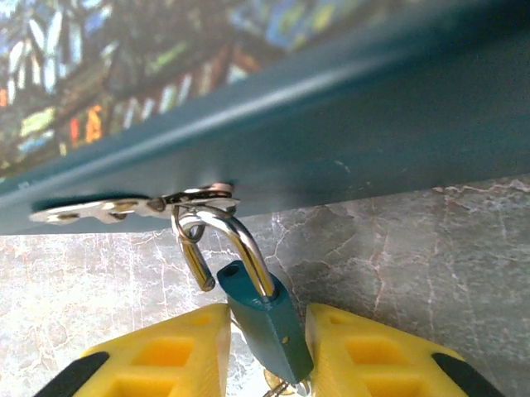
Prompt: Please report the distance between the lens and the teal padlock at x=263, y=318. No need to be exact.
Response: It's roughly 7 cm from the lens.

Prompt: how far is the hand from the steel shackle at x=240, y=236 at the finger tips
No need to be exact.
Response: I estimate 4 cm.

